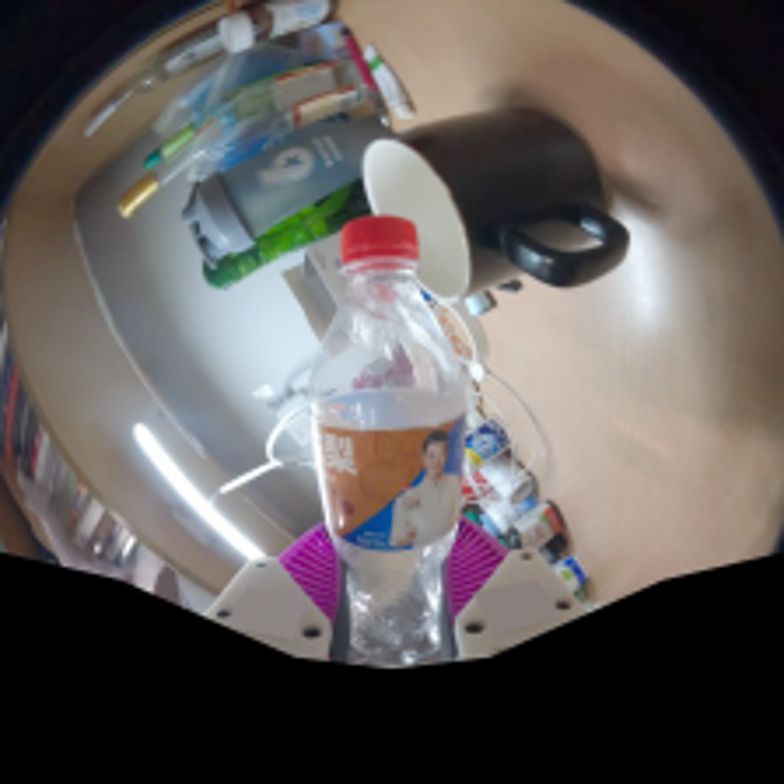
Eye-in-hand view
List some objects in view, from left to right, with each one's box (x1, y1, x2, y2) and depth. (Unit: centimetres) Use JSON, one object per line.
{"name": "green snack bag", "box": [203, 182, 371, 290], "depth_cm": 31.9}
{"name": "white box", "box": [284, 234, 346, 340], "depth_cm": 33.7}
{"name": "black mug", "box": [364, 108, 630, 301], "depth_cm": 9.9}
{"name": "white cable", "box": [434, 298, 536, 508], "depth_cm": 40.1}
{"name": "white cable", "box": [438, 301, 546, 472], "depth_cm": 40.1}

